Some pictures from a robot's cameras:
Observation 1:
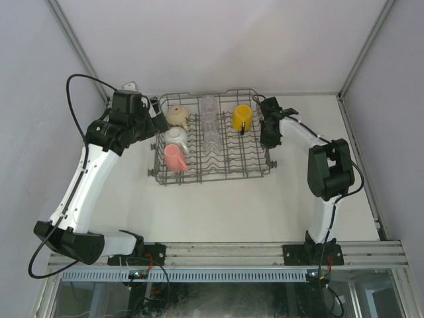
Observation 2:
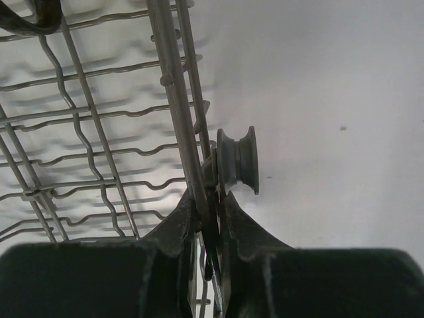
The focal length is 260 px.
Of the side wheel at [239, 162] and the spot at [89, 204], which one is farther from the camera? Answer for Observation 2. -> the spot at [89, 204]
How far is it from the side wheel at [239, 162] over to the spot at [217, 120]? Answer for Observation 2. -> 78 millimeters
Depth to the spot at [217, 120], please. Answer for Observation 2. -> 189 millimeters
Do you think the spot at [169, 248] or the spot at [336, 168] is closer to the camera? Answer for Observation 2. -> the spot at [169, 248]
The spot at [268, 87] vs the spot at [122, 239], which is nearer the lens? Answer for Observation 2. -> the spot at [268, 87]
